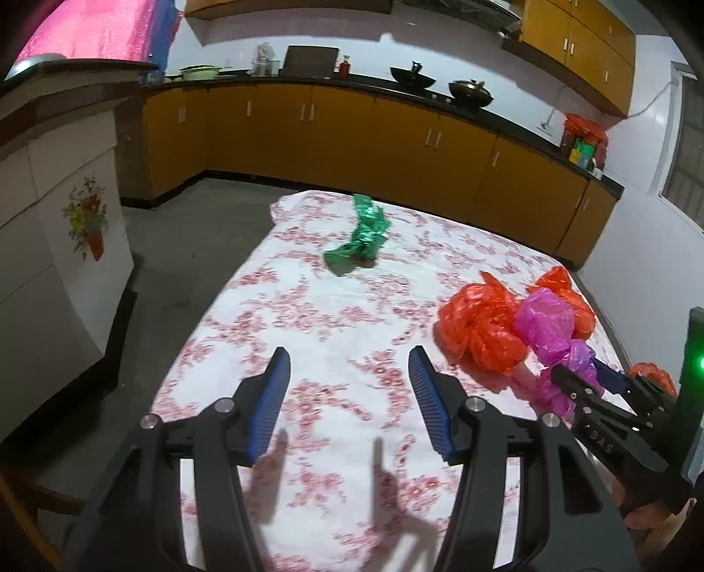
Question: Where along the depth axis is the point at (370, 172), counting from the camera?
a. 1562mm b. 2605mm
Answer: a

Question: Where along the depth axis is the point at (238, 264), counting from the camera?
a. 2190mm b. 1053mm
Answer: b

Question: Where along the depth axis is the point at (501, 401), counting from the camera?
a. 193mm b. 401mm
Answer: a

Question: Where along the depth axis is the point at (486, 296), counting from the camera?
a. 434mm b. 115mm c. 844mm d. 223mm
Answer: d

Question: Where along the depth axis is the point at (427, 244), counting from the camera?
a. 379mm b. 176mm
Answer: a

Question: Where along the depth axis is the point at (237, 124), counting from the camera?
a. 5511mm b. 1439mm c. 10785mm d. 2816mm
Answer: b

